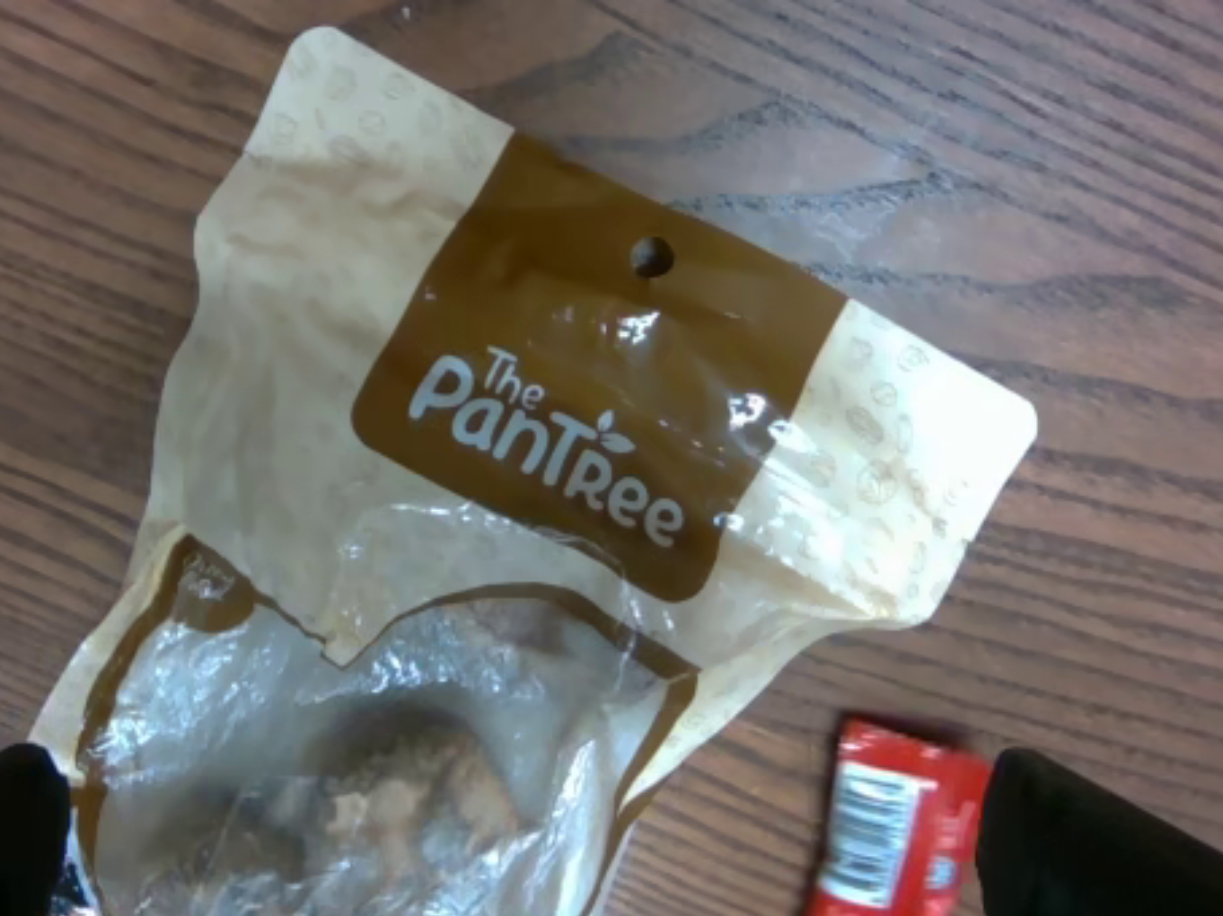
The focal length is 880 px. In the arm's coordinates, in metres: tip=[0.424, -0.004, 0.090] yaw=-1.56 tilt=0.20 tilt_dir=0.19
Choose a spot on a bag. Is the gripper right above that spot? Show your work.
Bag: pixel (564, 513)
Spot straight below the gripper: (519, 578)
Error right in the image: about 0.008 m
Error up in the image: about 0.014 m
Image right, in the arm's axes = (cos(yaw), sin(yaw)) = (cos(-1.56), sin(-1.56)) = (0.011, -1.000)
Image up, in the arm's axes = (-sin(yaw), cos(yaw)) = (1.000, 0.011)
Move = error right * image right + error up * image up = 0.008 * (0.011, -1.000) + 0.014 * (1.000, 0.011) = (0.014, -0.008) m
New position = tip + move = (0.424, -0.004) + (0.014, -0.008) = (0.438, -0.012) m
Distance to move = sqrt(0.014^2 + (-0.008)^2) = 0.016 m
Lined up (within 0.02 m)? 0.016 < 0.02, so yes
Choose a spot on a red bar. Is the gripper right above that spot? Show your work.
Red bar: pixel (882, 841)
Spot straight below the gripper: (519, 578)
Error right in the image: about 0.081 m
Error up in the image: about -0.068 m
Image right, in the arm's axes = (cos(yaw), sin(yaw)) = (cos(-1.56), sin(-1.56)) = (0.011, -1.000)
Image up, in the arm's axes = (-sin(yaw), cos(yaw)) = (1.000, 0.011)
Move = error right * image right + error up * image up = 0.081 * (0.011, -1.000) + (-0.068) * (1.000, 0.011) = (-0.067, -0.082) m
New position = tip + move = (0.424, -0.004) + (-0.067, -0.082) = (0.357, -0.086) m
Distance to move = sqrt((-0.067)^2 + (-0.082)^2) = 0.106 m
Lined up (within 0.02 m)? 0.106 >= 0.02, so no
